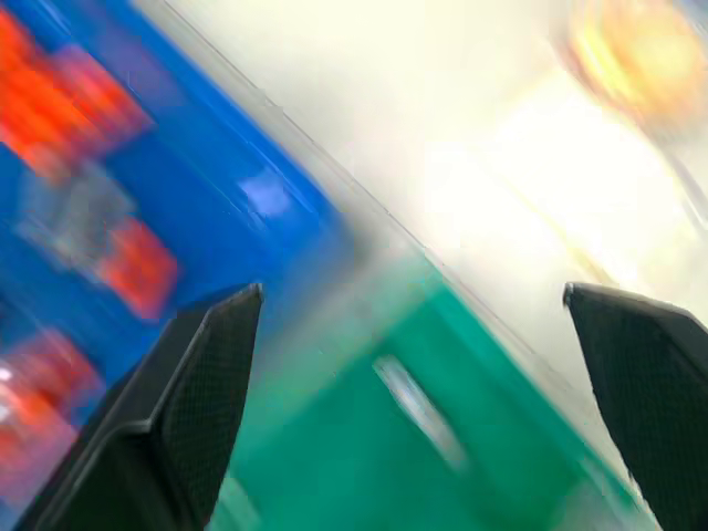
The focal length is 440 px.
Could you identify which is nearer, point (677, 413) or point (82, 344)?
point (677, 413)

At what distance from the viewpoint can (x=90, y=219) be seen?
21.4 cm

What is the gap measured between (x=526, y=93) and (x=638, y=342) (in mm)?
278

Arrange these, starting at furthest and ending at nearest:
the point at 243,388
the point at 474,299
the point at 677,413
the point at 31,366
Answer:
the point at 474,299 > the point at 31,366 > the point at 243,388 > the point at 677,413

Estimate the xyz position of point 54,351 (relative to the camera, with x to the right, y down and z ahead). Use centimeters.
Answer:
(-13.1, 3.8, 19.4)

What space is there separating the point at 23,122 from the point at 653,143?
41.7 cm

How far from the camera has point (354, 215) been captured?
0.859 ft

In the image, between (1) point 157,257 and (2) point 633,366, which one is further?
(1) point 157,257

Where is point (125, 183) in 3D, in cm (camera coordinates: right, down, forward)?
(-11.5, -4.3, 22.4)

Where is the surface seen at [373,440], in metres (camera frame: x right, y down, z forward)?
(0.012, 0.086, 0.214)

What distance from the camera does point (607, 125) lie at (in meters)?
0.309

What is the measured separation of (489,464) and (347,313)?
0.337ft

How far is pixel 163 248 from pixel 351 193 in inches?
4.42

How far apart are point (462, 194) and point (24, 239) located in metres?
0.249

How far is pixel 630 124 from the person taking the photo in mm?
332

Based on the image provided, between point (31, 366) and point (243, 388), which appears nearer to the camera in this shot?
point (243, 388)

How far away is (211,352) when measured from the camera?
7.1 cm

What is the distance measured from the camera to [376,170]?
11.00 inches

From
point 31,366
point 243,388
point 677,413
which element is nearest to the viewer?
point 677,413

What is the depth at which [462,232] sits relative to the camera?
0.921 ft

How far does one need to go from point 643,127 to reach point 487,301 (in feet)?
0.680

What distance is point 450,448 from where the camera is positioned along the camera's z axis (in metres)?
0.219

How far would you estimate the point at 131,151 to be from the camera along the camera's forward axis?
230 millimetres
